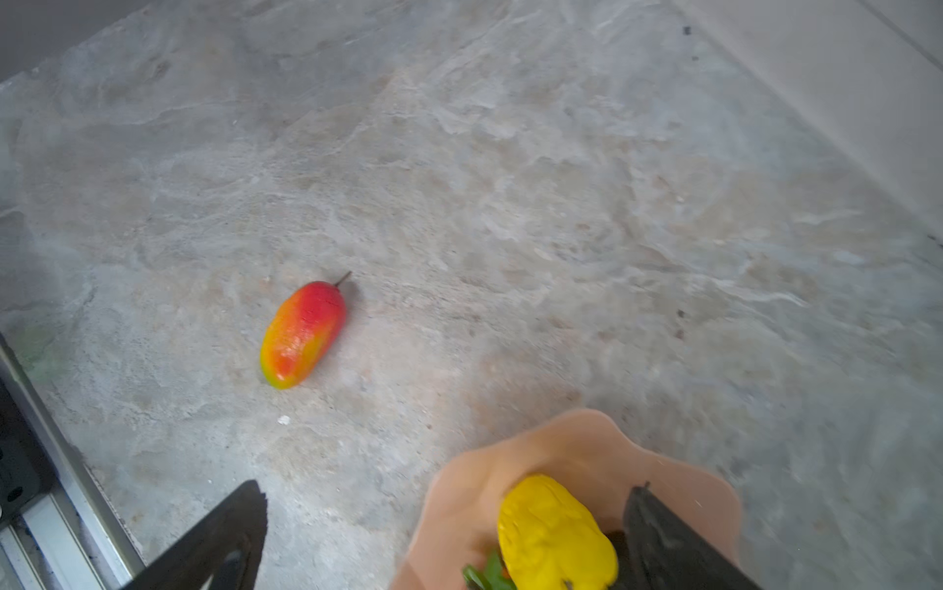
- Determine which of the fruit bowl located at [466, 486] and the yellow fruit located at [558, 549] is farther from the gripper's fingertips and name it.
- The fruit bowl.
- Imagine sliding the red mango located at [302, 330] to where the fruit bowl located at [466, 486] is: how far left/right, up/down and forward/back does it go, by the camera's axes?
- Right 12.4 cm; down 11.1 cm; forward 0.3 cm.
